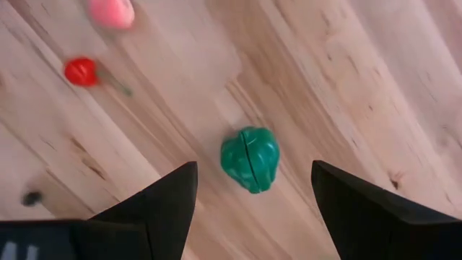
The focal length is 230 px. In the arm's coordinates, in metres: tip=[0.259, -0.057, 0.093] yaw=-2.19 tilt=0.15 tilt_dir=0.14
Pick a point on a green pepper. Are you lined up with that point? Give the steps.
Green pepper: pixel (250, 159)
Where the gripper would land: (259, 127)
Error right in the picture ~ -0.005 m
Error up in the picture ~ -0.020 m
Picture right, in the arm's axes = (cos(yaw), sin(yaw)) = (cos(-2.19), sin(-2.19)) = (-0.580, -0.814)
Picture up, in the arm's axes = (-sin(yaw), cos(yaw)) = (0.814, -0.580)
Move = error right * picture right + error up * picture up = -0.005 * (-0.580, -0.814) + (-0.020) * (0.814, -0.580) = (-0.013, 0.016) m
Target = tip + move = (0.259, -0.057) + (-0.013, 0.016) = (0.246, -0.041) m
Length of the move = sqrt((-0.013)**2 + 0.016**2) = 0.021 m
Lined up (within 0.02 m)? 0.021 >= 0.02, so no
